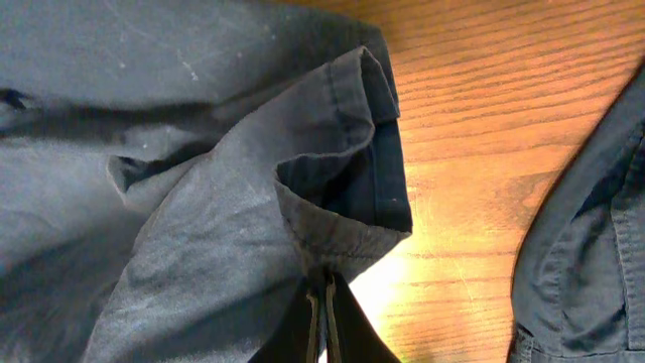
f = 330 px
1. Find the distance between point (643, 156) and the camera. Give it in meters.
0.178
2. I want to know how far point (253, 141) is from the camera. Give it in meters.
0.183
3. Please tell me the depth of point (403, 57) as seen from the camera. Give it in meters.
0.177
4. So how far away from us is point (33, 44) in this picture? Give it in meters.
0.185
5. does point (636, 108) exceed 0.4 metres in distance from the camera
Yes or no?
No
